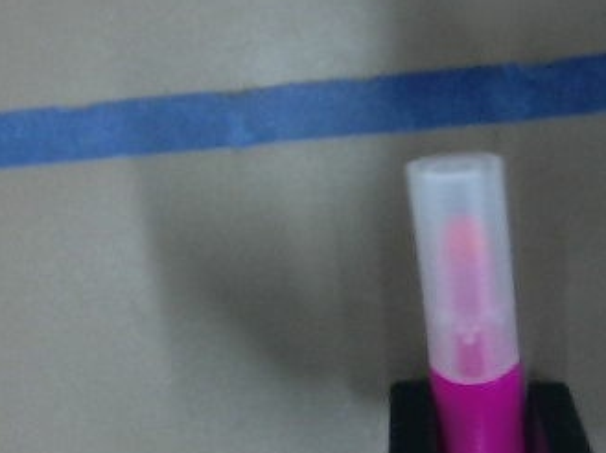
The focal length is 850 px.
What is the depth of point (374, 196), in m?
0.15
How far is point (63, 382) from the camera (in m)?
0.16
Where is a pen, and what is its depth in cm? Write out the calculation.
Location: (457, 190)
Edge pixels: (432, 366), (518, 358)
Size in pixels = √((518 - 432)² + (366 - 358)²) = 86 px
Real size ≈ 1.5 cm
Depth = focal length · real size / size in pixels = 850 · 1.5 / 86 = 14.8 cm
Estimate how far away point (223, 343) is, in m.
0.16
